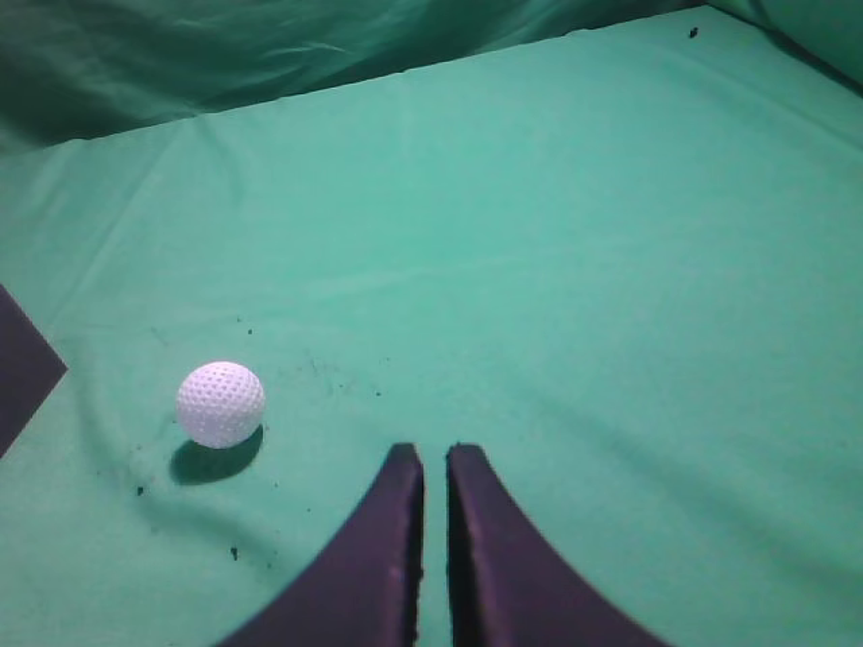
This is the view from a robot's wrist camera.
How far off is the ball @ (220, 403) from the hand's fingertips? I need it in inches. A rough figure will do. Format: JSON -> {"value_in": 8}
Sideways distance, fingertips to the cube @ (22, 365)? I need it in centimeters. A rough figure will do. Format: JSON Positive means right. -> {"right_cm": -21}
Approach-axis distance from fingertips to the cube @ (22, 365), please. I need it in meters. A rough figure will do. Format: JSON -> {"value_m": 0.22}
